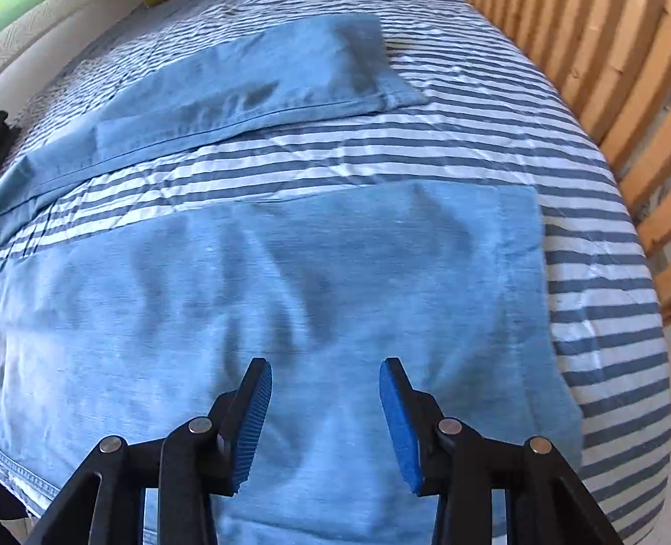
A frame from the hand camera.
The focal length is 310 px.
What is the depth value of pixel (434, 64)? 11.4 in
What's the range from the camera to pixel (413, 456)? 2.6 in
I'm checking: pixel (457, 69) further than 20 in from the camera? True or false? False
Let me know the depth of pixel (286, 324). 6.5 in
Guess how far pixel (457, 282) is from the lens. 6.6 in
So how far away from us is pixel (375, 423) in this picture? 5.6 in
What distance is there between pixel (286, 324) and pixel (457, 282)? 3.9 in
